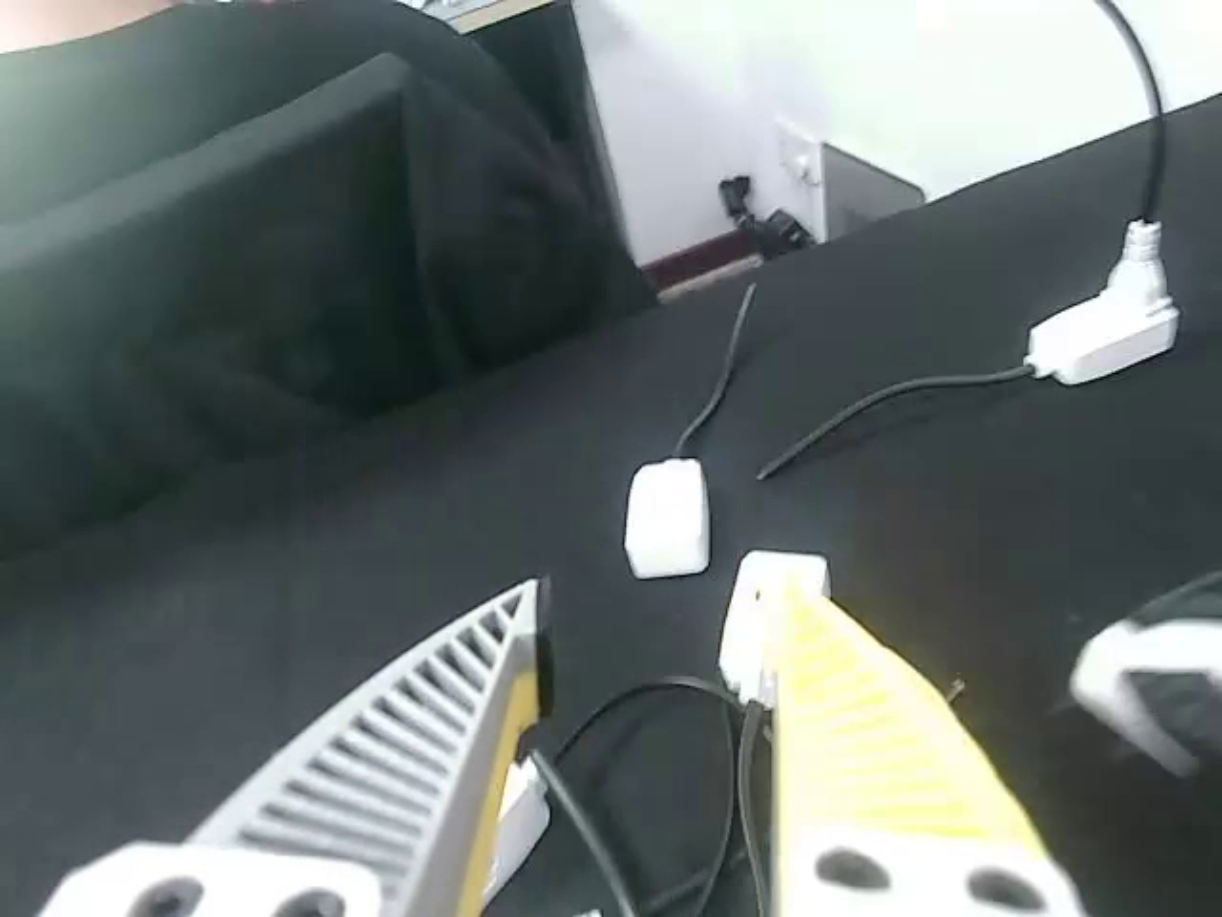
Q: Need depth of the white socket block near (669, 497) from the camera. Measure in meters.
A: 0.343
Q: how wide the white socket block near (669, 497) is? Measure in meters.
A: 0.032
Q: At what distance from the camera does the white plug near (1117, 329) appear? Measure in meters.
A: 0.345
